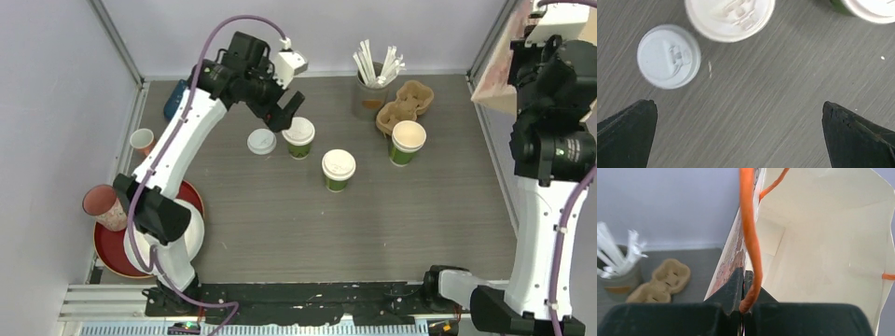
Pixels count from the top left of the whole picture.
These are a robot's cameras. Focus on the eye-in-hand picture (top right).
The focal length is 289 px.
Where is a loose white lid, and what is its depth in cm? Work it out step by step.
Pixel: (669, 56)
Edges: (645, 34), (691, 79)
Apparent size = √((691 − 645)² + (79 − 34)²) = 64 px
True size ≈ 8.7 cm
Depth = focal length × true size / apparent size = 289 × 8.7 / 64 = 39.3 cm
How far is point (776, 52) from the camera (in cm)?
40.2
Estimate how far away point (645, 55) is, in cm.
39.6
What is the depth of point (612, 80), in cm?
42.0
